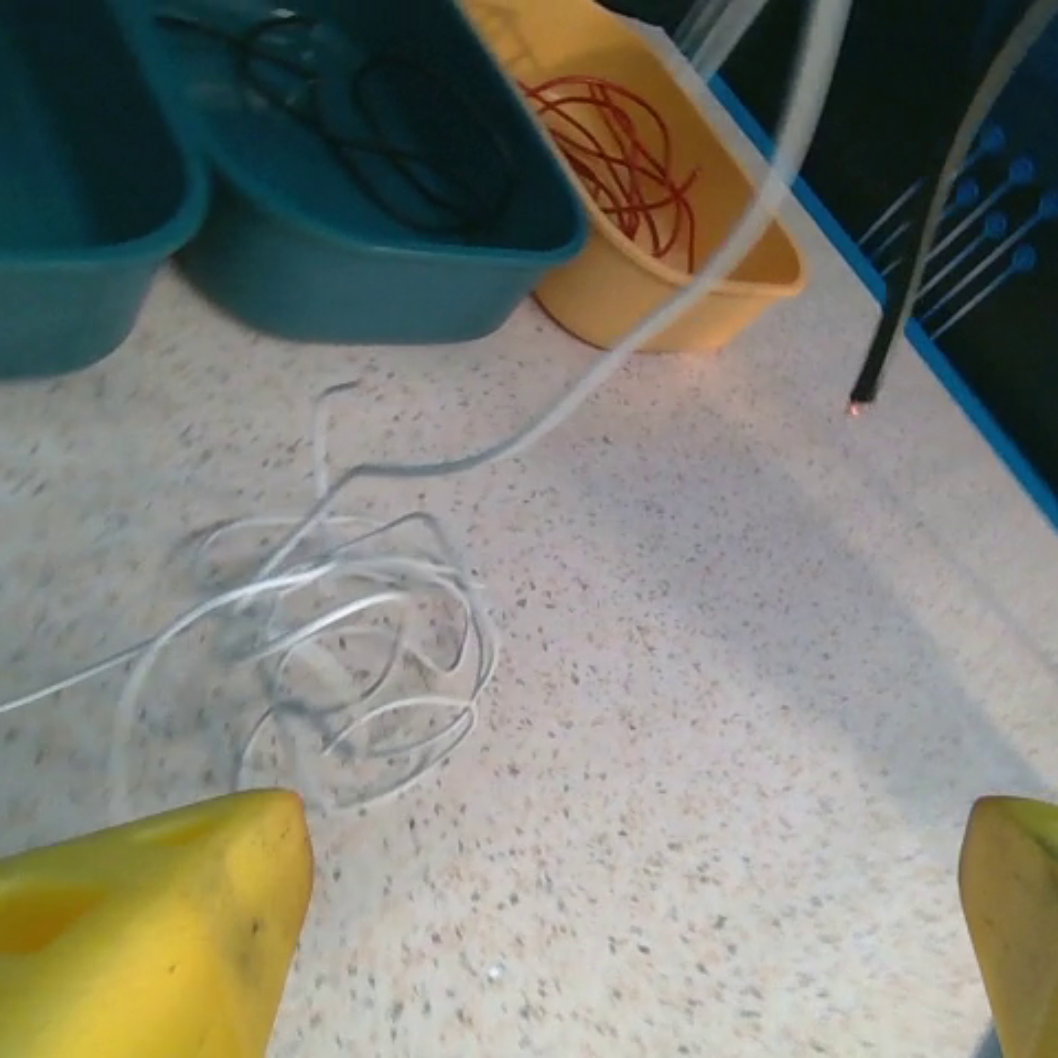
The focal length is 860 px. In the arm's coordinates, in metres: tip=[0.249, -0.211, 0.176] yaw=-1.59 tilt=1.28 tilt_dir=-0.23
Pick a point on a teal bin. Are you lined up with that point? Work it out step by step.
Teal bin: at (60, 186)
Going straight down, the gripper lands: below the image
Error right in the image ≈ -0.141 m
Error up in the image ≈ 0.250 m
Image right, in the arm's axes = (cos(yaw), sin(yaw)) = (cos(-1.59), sin(-1.59)) = (-0.019, -1.000)
Image up, in the arm's axes = (-sin(yaw), cos(yaw)) = (1.000, -0.019)
Move = error right * image right + error up * image up = -0.141 * (-0.019, -1.000) + 0.250 * (1.000, -0.019) = (0.253, 0.136) m
New position = tip + move = (0.249, -0.211) + (0.253, 0.136) = (0.502, -0.075) m
Distance to move = sqrt(0.253^2 + 0.136^2) = 0.287 m
Lined up (within 0.02 m)? 0.287 >= 0.02, so no
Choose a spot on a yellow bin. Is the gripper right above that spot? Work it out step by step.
Yellow bin: at (613, 285)
Going straight down, the gripper lands: below the image
Error right in the image ≈ 0.063 m
Error up in the image ≈ 0.310 m
Image right, in the arm's axes = (cos(yaw), sin(yaw)) = (cos(-1.59), sin(-1.59)) = (-0.019, -1.000)
Image up, in the arm's axes = (-sin(yaw), cos(yaw)) = (1.000, -0.019)
Move = error right * image right + error up * image up = 0.063 * (-0.019, -1.000) + 0.310 * (1.000, -0.019) = (0.309, -0.069) m
New position = tip + move = (0.249, -0.211) + (0.309, -0.069) = (0.558, -0.280) m
Distance to move = sqrt(0.309^2 + (-0.069)^2) = 0.317 m
Lined up (within 0.02 m)? 0.317 >= 0.02, so no
